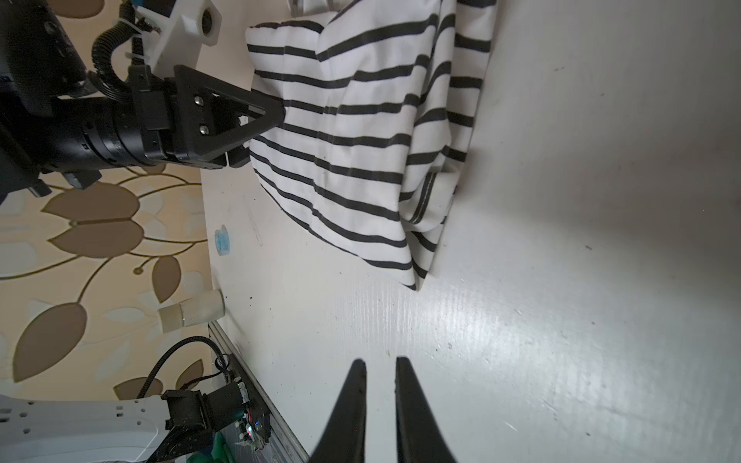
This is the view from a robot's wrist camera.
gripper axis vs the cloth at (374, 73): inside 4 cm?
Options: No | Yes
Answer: No
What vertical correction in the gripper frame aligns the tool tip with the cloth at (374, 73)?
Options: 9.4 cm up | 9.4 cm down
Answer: 9.4 cm up
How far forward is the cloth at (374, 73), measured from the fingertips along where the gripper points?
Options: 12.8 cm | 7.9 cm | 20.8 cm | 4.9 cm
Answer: 12.8 cm
